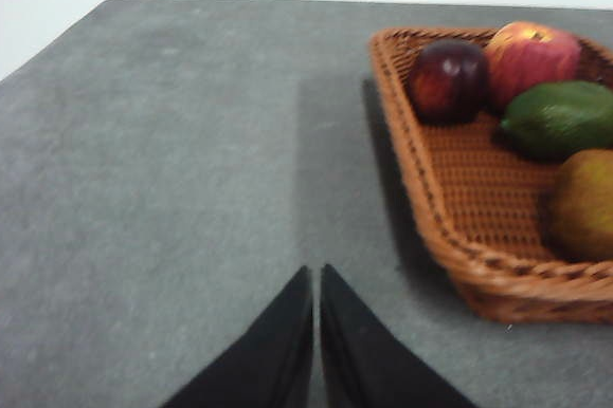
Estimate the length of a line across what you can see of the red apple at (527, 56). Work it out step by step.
Real span ~ 6.8 cm
Endpoints: (488, 74), (573, 36)
Apparent span = sqrt((573 - 488)**2 + (74 - 36)**2) = 93 px
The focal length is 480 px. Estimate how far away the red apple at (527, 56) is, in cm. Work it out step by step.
Depth = focal length * real span / apparent span = 480 * 6.8 / 93 = 35.1 cm
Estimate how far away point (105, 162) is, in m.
0.344
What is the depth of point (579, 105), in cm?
31.8
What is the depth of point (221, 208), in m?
0.306
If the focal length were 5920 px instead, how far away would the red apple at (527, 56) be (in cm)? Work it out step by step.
Depth = focal length * real span / apparent span = 5920 * 6.8 / 93 = 432.9 cm
